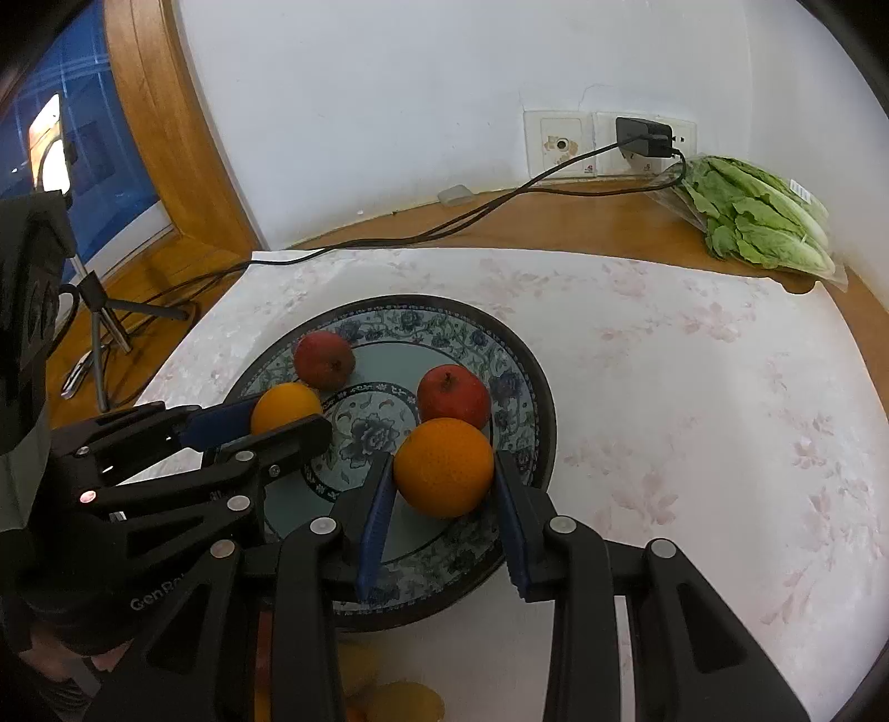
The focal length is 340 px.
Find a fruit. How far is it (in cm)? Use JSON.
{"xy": [443, 467], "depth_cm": 10.3}
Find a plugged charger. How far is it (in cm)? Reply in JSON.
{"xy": [655, 144], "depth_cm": 25.2}
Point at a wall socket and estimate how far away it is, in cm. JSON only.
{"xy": [615, 161], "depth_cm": 32.9}
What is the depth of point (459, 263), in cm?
25.8
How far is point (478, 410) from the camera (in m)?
0.13
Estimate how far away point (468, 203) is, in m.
0.34
